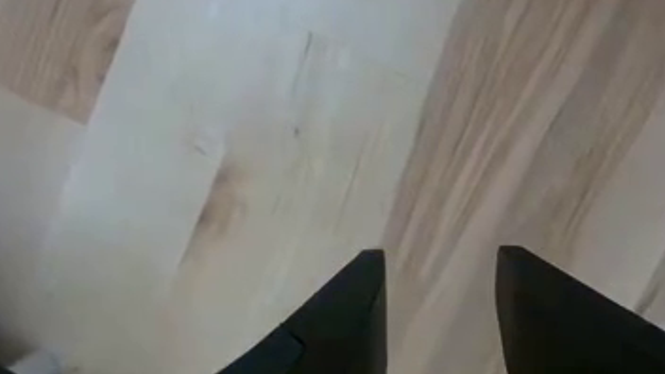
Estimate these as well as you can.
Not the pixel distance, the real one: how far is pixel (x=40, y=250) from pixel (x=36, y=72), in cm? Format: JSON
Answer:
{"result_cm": 5.7}
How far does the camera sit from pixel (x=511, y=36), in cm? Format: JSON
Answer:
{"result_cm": 17.3}
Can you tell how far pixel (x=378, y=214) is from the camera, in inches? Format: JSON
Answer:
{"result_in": 7.4}
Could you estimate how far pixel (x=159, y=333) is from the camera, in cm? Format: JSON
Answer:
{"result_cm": 20.5}
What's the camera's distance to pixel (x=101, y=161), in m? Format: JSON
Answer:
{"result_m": 0.198}
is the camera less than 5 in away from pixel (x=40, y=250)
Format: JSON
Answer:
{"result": false}
